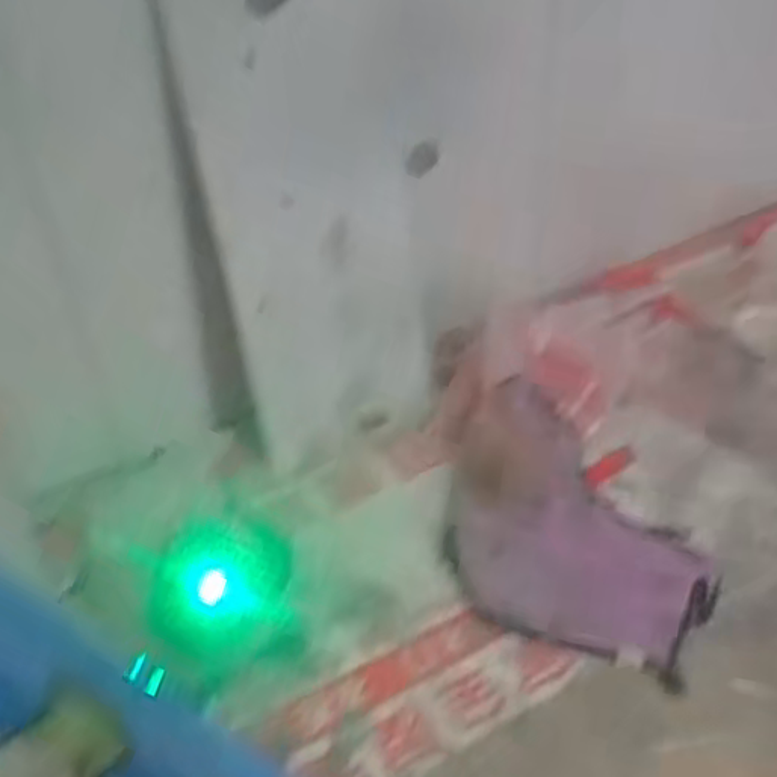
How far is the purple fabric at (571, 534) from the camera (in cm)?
104.3
